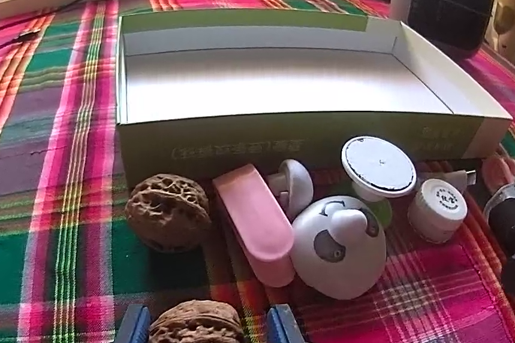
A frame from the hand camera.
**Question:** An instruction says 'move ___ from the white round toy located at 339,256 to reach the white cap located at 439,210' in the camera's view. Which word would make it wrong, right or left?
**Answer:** Left.

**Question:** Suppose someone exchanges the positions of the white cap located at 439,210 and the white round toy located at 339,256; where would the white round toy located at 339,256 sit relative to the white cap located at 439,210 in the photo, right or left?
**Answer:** Right.

